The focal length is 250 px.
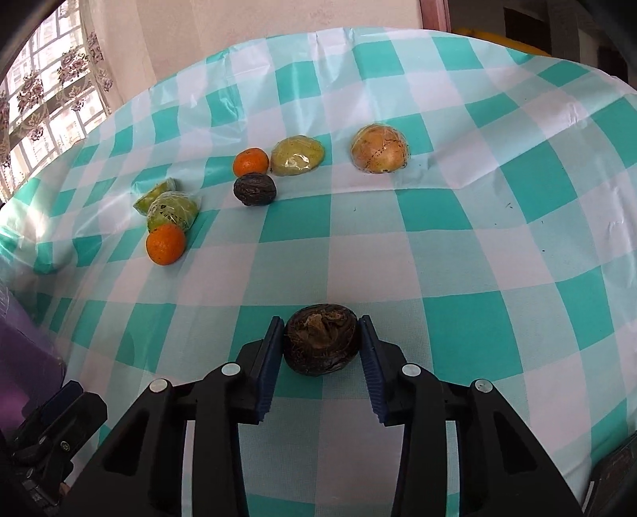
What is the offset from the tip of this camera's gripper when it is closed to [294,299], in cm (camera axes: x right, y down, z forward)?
(-1.7, -1.5, 2.1)

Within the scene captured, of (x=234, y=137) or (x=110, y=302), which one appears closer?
(x=110, y=302)

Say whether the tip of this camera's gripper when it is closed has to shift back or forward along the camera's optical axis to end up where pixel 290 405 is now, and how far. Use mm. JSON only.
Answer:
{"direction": "back", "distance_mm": 21}

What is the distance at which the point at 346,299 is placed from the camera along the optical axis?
0.472 feet

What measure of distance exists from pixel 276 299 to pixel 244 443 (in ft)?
0.295

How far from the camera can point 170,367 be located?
129mm

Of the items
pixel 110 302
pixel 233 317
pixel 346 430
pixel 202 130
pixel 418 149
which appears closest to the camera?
pixel 346 430

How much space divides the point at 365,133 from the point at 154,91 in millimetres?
357

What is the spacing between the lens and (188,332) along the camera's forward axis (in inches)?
5.70

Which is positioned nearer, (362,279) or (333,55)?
(362,279)

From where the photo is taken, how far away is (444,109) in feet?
0.702

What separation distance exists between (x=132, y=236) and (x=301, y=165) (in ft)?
0.759

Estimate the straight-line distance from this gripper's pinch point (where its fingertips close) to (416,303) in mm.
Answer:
56

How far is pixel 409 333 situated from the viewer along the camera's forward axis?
12.3 centimetres

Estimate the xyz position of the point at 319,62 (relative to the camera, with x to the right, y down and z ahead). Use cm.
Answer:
(-0.1, -26.0, 23.8)

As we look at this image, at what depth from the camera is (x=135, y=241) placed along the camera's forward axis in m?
0.236

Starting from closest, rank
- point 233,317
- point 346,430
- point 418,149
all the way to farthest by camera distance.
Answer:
point 346,430 < point 233,317 < point 418,149

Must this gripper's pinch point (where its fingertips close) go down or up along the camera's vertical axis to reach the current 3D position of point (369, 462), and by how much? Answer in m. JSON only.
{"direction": "down", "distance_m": 0.055}

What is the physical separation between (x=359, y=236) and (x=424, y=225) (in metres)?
0.052

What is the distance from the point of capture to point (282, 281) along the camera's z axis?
6.33 inches

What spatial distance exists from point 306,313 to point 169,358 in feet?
0.341

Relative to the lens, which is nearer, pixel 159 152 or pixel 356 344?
pixel 356 344

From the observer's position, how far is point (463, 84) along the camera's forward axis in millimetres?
197

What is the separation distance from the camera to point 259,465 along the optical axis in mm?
88

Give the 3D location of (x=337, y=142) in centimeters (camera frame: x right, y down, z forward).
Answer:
(2.0, -14.4, 26.6)

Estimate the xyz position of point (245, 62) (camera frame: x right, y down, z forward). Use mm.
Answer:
(-103, -276, 239)

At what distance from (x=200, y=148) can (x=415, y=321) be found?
0.348 meters
